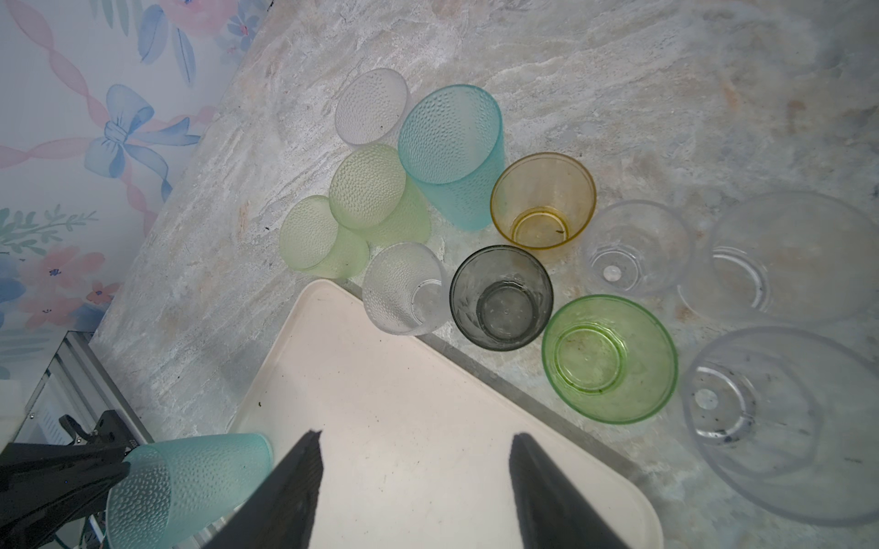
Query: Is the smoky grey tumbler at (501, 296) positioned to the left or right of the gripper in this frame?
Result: Right.
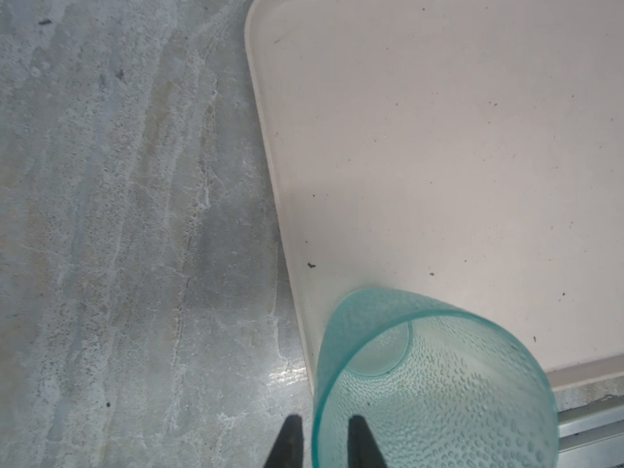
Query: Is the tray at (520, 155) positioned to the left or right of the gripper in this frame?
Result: Right.
